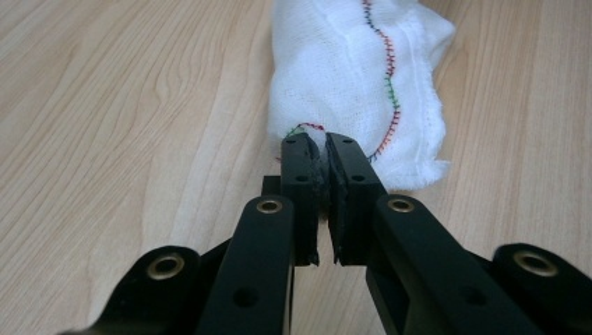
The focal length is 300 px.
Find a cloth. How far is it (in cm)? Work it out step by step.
Pixel: (358, 48)
Endpoints: (271, 89), (435, 96)
Size in the image = sqrt((435 - 271)^2 + (96 - 89)^2) = 164 px
Real size: about 6.9 cm
Distance = focal length * real size / size in the image = 300 * 6.9 / 164 = 12.6 cm
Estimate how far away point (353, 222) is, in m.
0.078
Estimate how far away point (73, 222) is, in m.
0.146
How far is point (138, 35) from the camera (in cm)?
19.9
